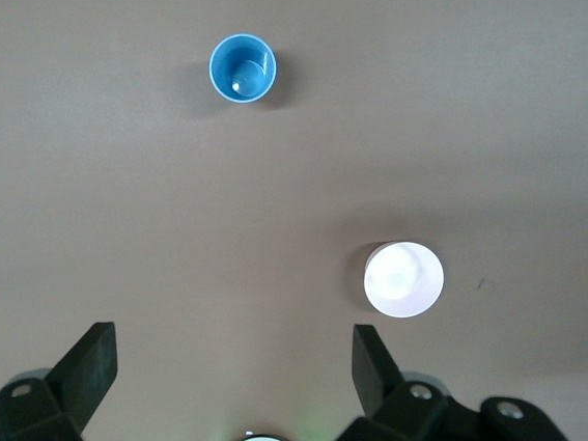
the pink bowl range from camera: 63.1 cm
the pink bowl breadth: 12.6 cm
